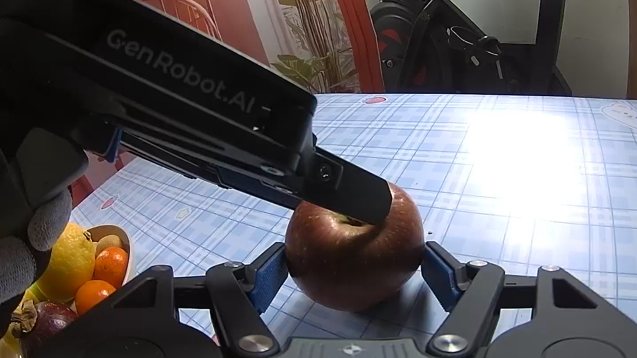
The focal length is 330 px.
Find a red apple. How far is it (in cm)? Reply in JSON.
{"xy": [348, 263], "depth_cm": 11.6}
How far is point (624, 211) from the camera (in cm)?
15.0
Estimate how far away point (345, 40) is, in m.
1.022
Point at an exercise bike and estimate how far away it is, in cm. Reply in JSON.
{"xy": [432, 49], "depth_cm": 101.2}
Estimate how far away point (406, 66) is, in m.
1.135
